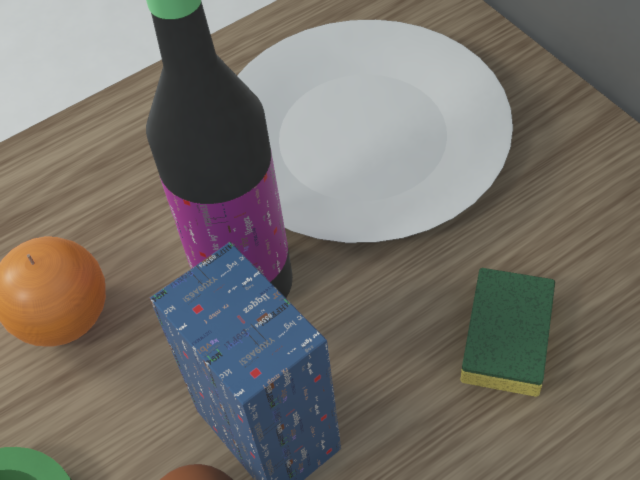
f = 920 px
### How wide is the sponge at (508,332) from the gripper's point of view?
56 mm

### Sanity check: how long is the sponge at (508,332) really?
89 mm

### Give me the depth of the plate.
814 mm

